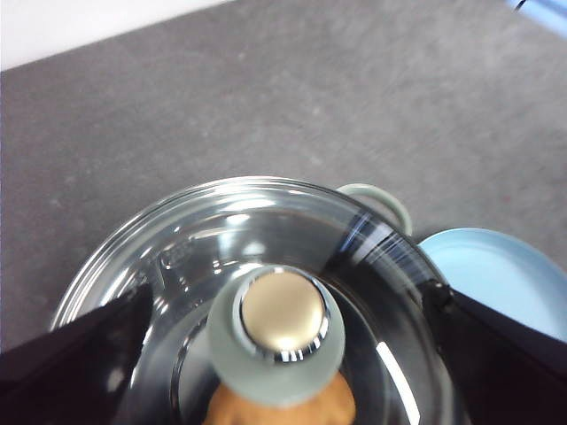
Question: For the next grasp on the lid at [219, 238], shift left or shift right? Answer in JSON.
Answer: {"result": "left"}

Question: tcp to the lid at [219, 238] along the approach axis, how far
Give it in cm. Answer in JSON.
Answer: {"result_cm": 15.3}

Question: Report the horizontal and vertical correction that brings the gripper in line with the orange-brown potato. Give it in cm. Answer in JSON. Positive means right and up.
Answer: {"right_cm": 2.6, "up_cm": -13.0}

